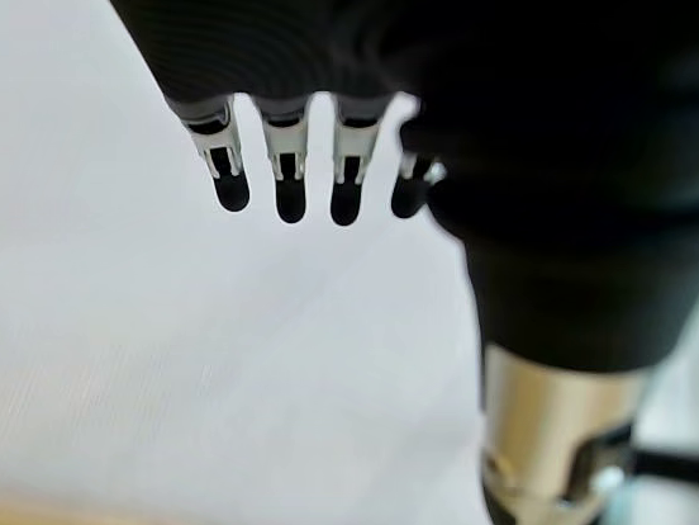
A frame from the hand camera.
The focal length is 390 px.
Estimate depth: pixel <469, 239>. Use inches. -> The depth is 2.5 inches.
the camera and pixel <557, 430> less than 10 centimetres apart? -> yes
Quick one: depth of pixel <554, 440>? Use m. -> 0.062 metres or so.
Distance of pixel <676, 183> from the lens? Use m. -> Roughly 0.045 metres.
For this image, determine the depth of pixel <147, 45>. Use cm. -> It's about 7.2 centimetres away.
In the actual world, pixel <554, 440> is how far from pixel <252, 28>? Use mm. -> ~82 millimetres
